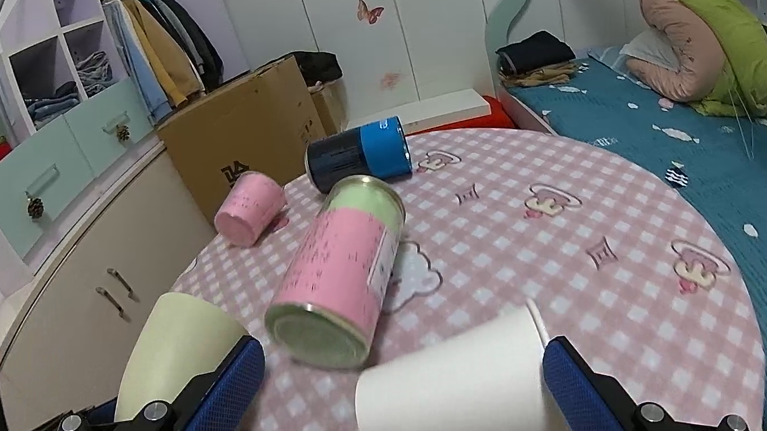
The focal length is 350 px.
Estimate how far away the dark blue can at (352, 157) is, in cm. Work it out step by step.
Actual size ≈ 11.3 cm
Endpoints: (306, 169), (407, 144)
Size in pixels = √((407 − 306)² + (169 − 144)²) = 104 px
Distance = focal length × actual size / size in pixels = 350 × 11.3 / 104 = 38.0 cm
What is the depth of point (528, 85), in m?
1.267
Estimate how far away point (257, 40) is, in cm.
133.1
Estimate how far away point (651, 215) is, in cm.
23.8
